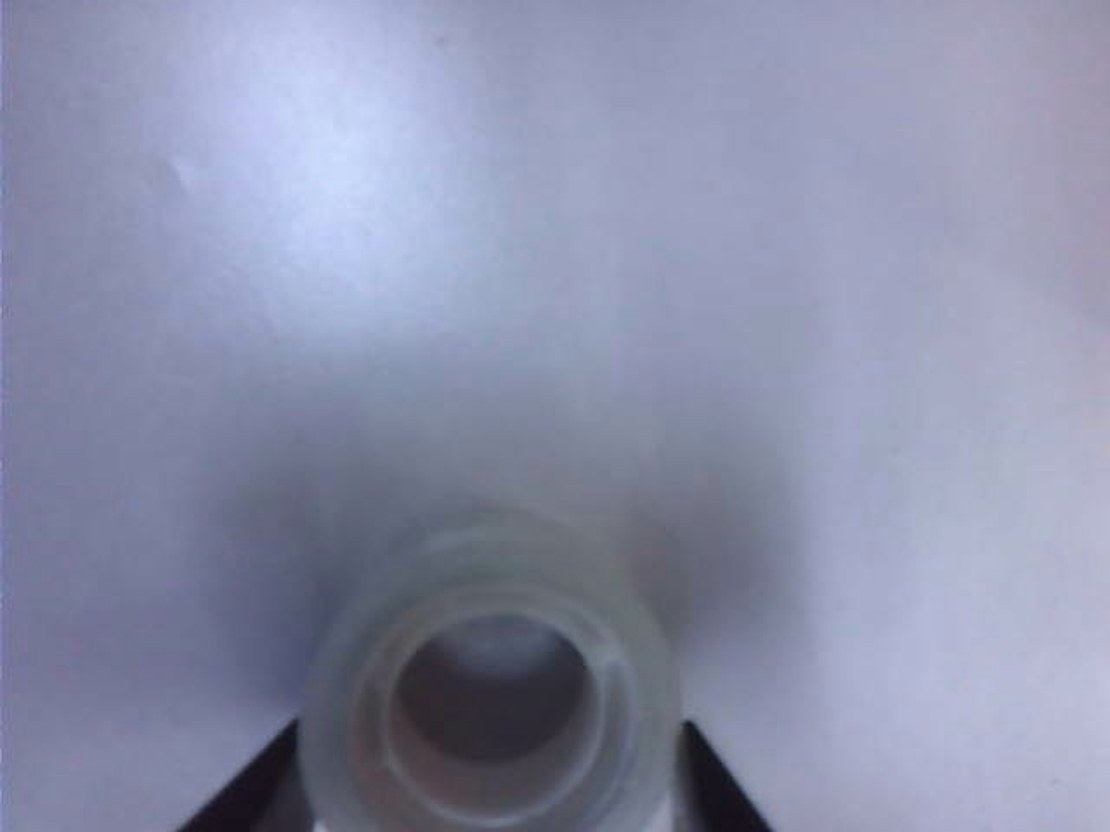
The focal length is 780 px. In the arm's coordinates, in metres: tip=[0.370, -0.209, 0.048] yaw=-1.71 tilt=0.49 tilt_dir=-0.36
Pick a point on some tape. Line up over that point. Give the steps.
Tape: pixel (491, 694)
Spot straight below the gripper: (490, 692)
Error right in the picture ≈ 0.000 m
Error up in the picture ≈ 0.000 m
Picture right, in the arm's axes = (cos(yaw), sin(yaw)) = (cos(-1.71), sin(-1.71)) = (-0.139, -0.990)
Picture up, in the arm's axes = (-sin(yaw), cos(yaw)) = (0.990, -0.139)
Move = error right × picture right + error up × picture up = 0.000 × (-0.139, -0.990) + 0.000 × (0.990, -0.139) = (0.000, 0.000) m
Goal = tip + move = (0.370, -0.209) + (0.000, 0.000) = (0.370, -0.209) m
Length of the move = √(0.000² + 0.000²) = 0.000 m
Already lined up (within 0.02 m)? 0.000 < 0.02, so yes
